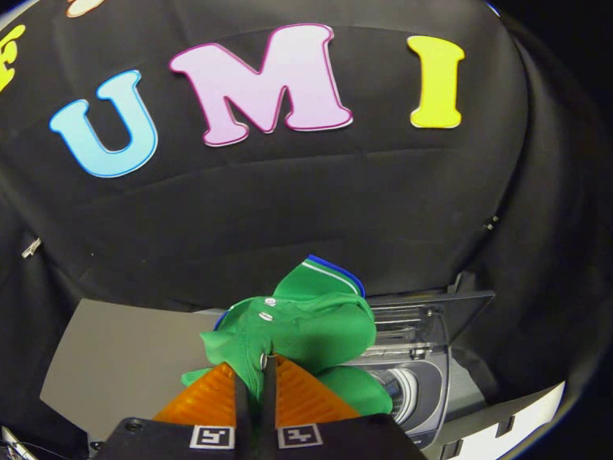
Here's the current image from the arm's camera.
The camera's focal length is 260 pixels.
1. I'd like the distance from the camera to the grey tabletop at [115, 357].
293 mm
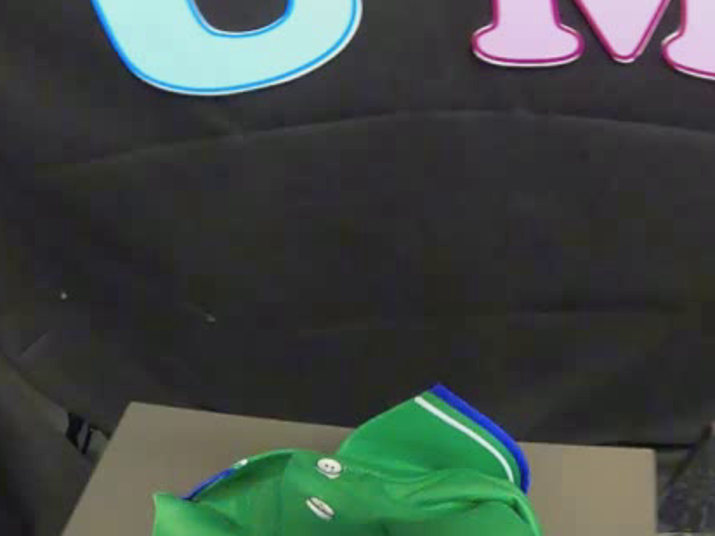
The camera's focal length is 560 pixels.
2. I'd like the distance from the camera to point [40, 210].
749 mm
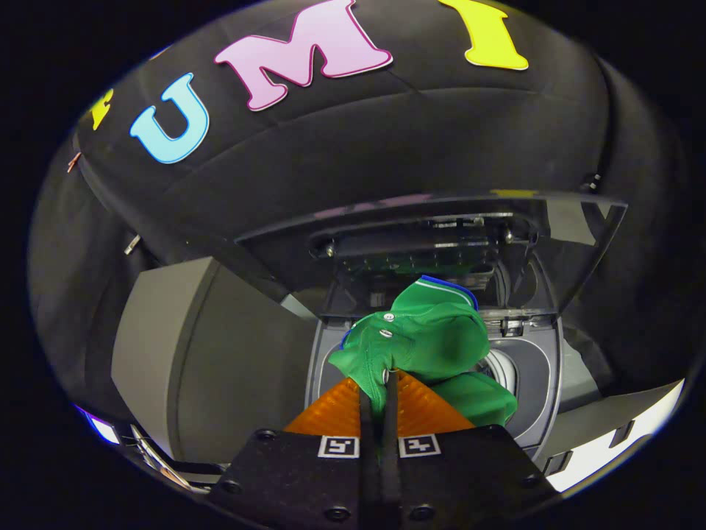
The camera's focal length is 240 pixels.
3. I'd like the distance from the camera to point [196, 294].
234 mm
